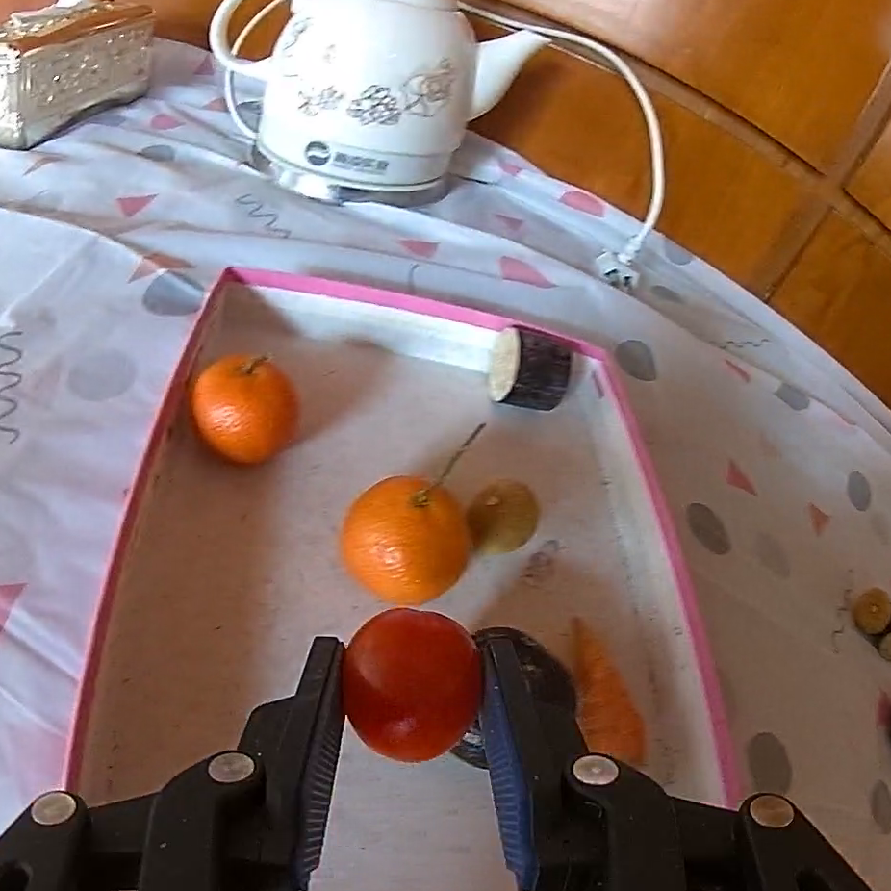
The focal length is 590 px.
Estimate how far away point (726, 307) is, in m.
0.43
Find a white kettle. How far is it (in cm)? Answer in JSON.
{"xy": [366, 95], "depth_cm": 30.4}
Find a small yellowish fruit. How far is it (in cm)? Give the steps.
Pixel: (506, 517)
Endpoints: (496, 482), (512, 552)
Size in pixels = √((512 - 496)² + (552 - 482)²) = 72 px
Real size ≈ 2.5 cm
Distance from the camera = focal length × real size / size in pixels = 590 × 2.5 / 72 = 20.5 cm
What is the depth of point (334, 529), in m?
0.20
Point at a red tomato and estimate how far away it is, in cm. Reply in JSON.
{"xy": [411, 684], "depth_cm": 10.3}
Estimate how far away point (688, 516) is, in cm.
26.5
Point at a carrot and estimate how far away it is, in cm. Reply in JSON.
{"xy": [605, 693], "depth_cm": 17.6}
